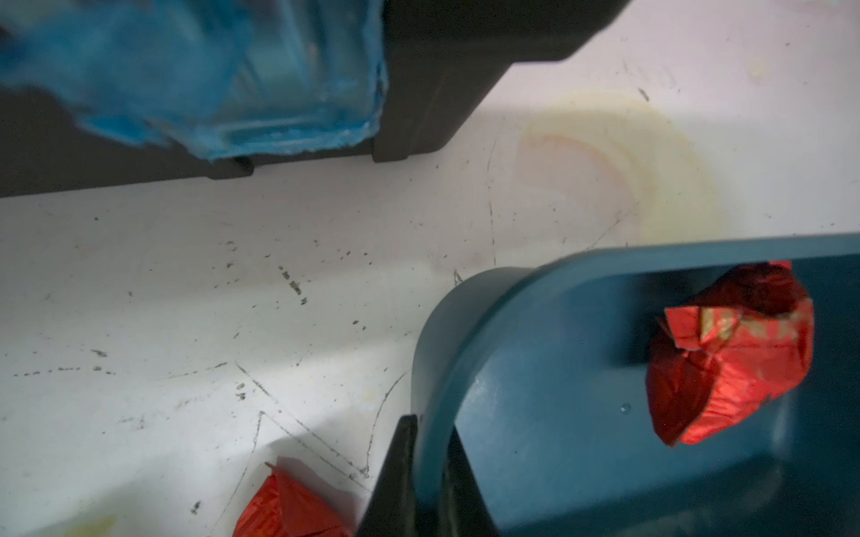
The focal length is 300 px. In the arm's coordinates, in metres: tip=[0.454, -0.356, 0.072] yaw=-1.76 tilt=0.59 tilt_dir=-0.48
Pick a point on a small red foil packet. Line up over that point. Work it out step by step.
Small red foil packet: at (733, 343)
Going straight down, the gripper lands at: (424, 432)
Error right in the picture ≈ 0.118 m
Error up in the picture ≈ 0.023 m
Picture right, in the arm's axes = (cos(yaw), sin(yaw)) = (cos(-1.76), sin(-1.76)) = (-0.188, -0.982)
Picture up, in the arm's axes = (-sin(yaw), cos(yaw)) = (0.982, -0.188)
Move = error right · picture right + error up · picture up = 0.118 · (-0.188, -0.982) + 0.023 · (0.982, -0.188) = (0.000, -0.120) m
Goal = tip + move = (0.454, -0.356) + (0.000, -0.120) = (0.454, -0.476) m
Distance to move = √(0.000² + (-0.120)²) = 0.120 m
Lined up before the move (within 0.02 m)? 0.120 ≥ 0.02, so no
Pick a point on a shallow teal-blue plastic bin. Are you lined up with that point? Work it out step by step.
Shallow teal-blue plastic bin: at (530, 366)
Going straight down, the gripper lands at: (424, 432)
Error right in the picture ≈ 0.063 m
Error up in the picture ≈ 0.007 m
Picture right, in the arm's axes = (cos(yaw), sin(yaw)) = (cos(-1.76), sin(-1.76)) = (-0.188, -0.982)
Picture up, in the arm's axes = (-sin(yaw), cos(yaw)) = (0.982, -0.188)
Move = error right · picture right + error up · picture up = 0.063 · (-0.188, -0.982) + 0.007 · (0.982, -0.188) = (-0.005, -0.063) m
Goal = tip + move = (0.454, -0.356) + (-0.005, -0.063) = (0.449, -0.419) m
Distance to move = √((-0.005)² + (-0.063)²) = 0.063 m
Lined up (within 0.02 m)? 0.063 ≥ 0.02, so no
